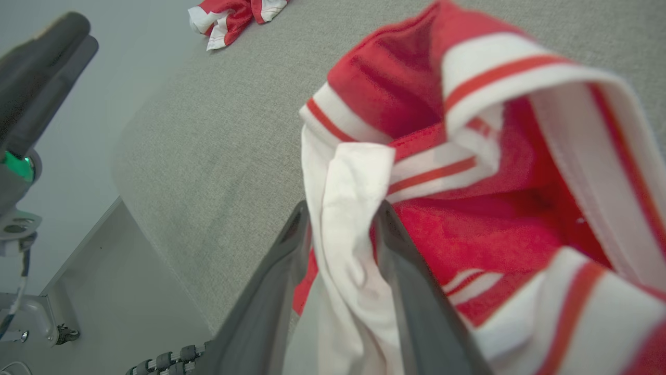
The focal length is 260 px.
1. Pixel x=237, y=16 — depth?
Somewhere near 33.2 cm.
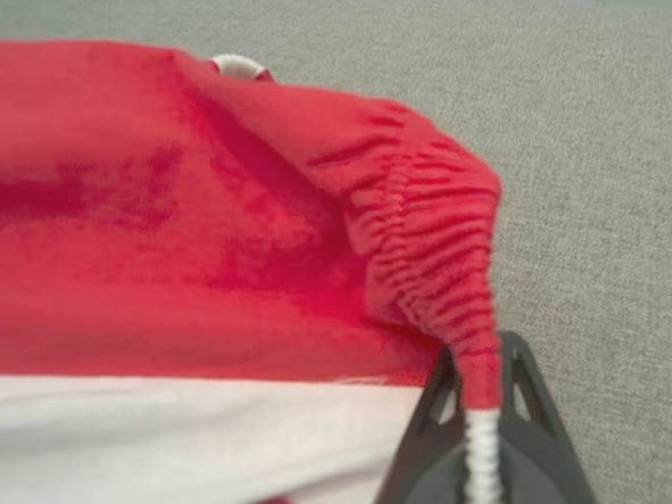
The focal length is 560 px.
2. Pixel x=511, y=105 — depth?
Somewhere near 20.0 cm.
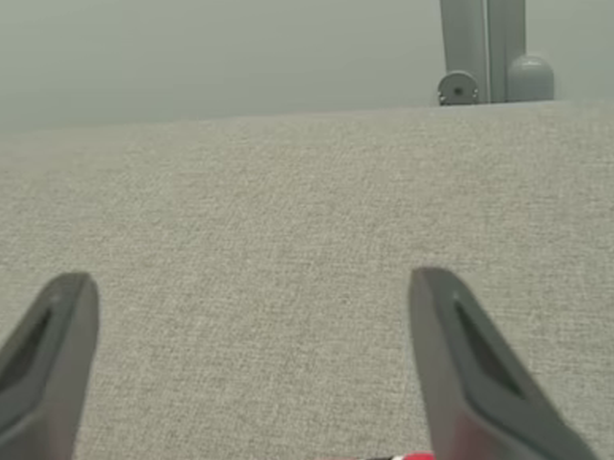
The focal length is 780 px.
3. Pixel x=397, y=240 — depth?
Somewhere near 33.2 cm.
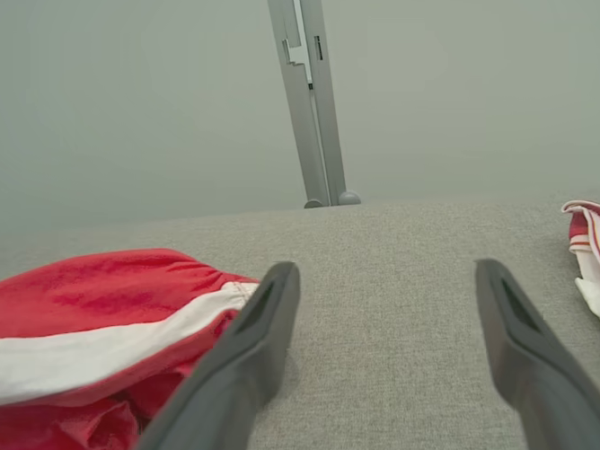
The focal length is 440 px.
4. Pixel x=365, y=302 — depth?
Somewhere near 29.9 cm.
